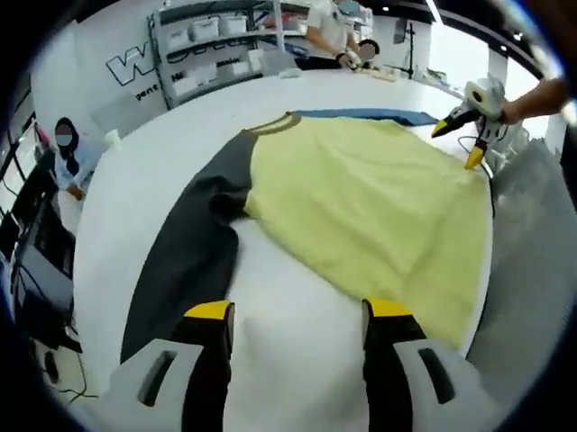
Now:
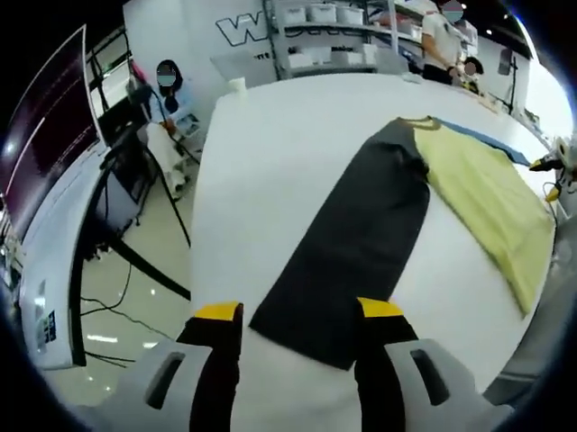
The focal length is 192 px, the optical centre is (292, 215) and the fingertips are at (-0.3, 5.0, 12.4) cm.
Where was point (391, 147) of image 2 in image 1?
[208, 183]
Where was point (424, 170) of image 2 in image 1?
[236, 205]
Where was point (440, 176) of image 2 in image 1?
[264, 202]
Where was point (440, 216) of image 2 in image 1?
[264, 263]
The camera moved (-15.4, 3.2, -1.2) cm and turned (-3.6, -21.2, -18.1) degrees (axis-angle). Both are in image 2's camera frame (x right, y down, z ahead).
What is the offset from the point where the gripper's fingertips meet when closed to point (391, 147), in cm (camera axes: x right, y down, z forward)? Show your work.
Match in image 1: (208, 183)
Lens distortion: too large to triangulate
Depth by eye ≈ 26.5 cm
Right of the camera ≈ 16.0 cm
Down from the camera ≈ -11.1 cm
Offset = (right, down, depth) − fingertips = (16.0, -11.1, 26.5) − (-0.3, 5.0, 12.4) = (16.3, -16.1, 14.1) cm
Would the fingertips close on that exact spot? no
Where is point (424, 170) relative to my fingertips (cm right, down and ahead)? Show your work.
Match in image 1: (236, 205)
Lens distortion: too large to triangulate
Depth by eye ≈ 20.7 cm
Right of the camera ≈ 17.6 cm
Down from the camera ≈ -6.0 cm
Offset = (right, down, depth) − fingertips = (17.6, -6.0, 20.7) − (-0.3, 5.0, 12.4) = (17.9, -11.0, 8.3) cm
Would the fingertips close on that exact spot? no
